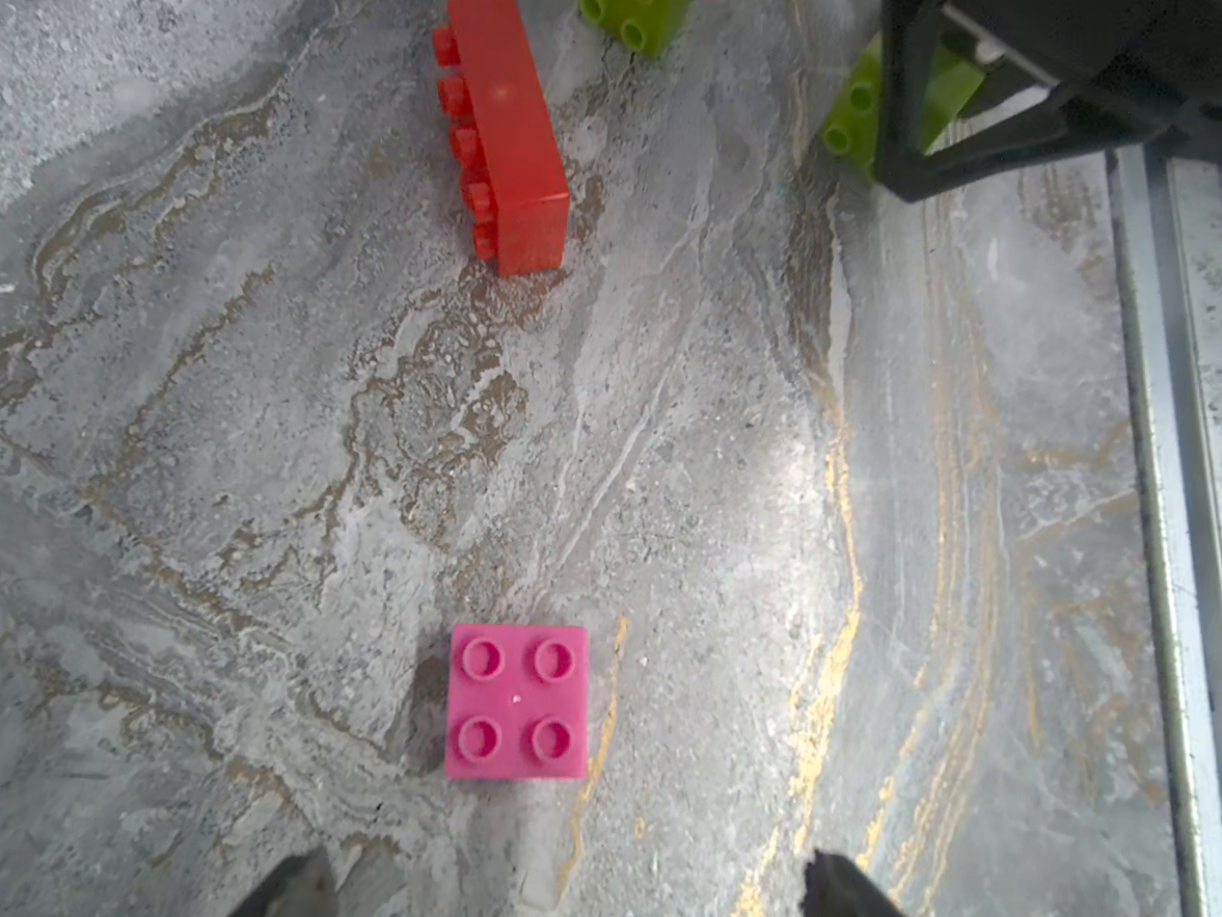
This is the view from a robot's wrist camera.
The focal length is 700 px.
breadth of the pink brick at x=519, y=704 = 3.1 cm
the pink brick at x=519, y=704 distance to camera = 15.4 cm
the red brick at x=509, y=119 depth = 17.5 cm
